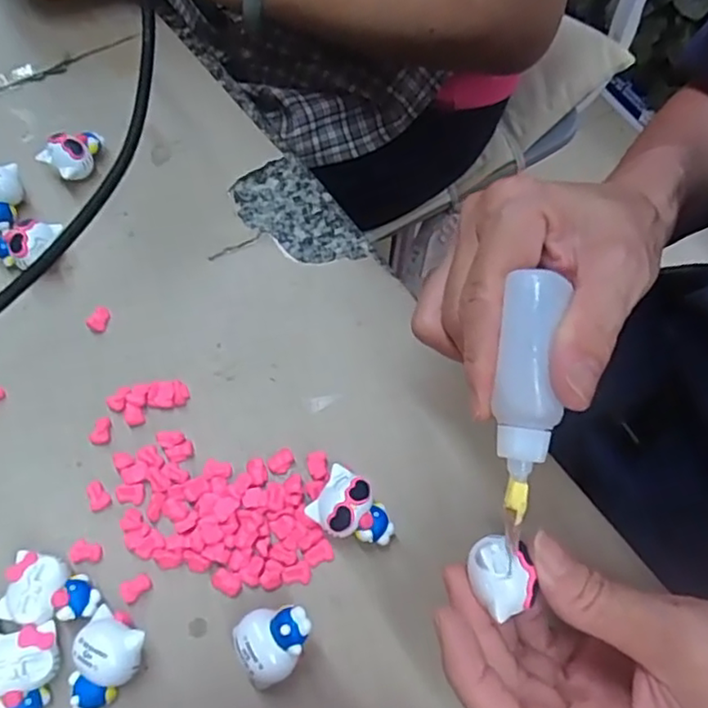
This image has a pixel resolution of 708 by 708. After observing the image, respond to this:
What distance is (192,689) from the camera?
0.793 feet

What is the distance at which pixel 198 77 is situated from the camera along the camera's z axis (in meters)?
0.40

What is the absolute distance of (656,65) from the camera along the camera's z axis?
4.335 feet

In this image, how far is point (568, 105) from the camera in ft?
2.23

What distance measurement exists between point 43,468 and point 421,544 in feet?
0.56

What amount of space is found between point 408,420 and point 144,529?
124mm

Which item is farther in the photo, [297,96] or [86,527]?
[297,96]

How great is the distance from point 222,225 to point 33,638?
0.688ft

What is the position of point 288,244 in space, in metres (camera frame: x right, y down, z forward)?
(-0.035, -0.059, 0.340)

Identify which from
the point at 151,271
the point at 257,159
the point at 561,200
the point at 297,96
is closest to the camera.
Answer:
the point at 561,200

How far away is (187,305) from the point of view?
31.7 centimetres

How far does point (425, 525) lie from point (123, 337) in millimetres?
169

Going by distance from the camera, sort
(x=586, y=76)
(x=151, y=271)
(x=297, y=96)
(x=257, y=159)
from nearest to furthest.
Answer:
(x=151, y=271), (x=257, y=159), (x=297, y=96), (x=586, y=76)

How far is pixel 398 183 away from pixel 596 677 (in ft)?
1.43

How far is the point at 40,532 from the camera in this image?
26.7cm

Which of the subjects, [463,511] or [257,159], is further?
[257,159]

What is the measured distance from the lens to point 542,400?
0.665 feet

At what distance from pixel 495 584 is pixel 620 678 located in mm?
61

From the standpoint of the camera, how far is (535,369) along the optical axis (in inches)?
7.87

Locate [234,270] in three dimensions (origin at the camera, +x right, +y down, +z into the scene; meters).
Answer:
(-0.061, -0.043, 0.324)

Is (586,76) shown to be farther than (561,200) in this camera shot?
Yes

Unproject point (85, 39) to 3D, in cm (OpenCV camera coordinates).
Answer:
(-17.3, -20.2, 40.6)

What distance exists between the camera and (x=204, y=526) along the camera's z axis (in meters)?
0.26
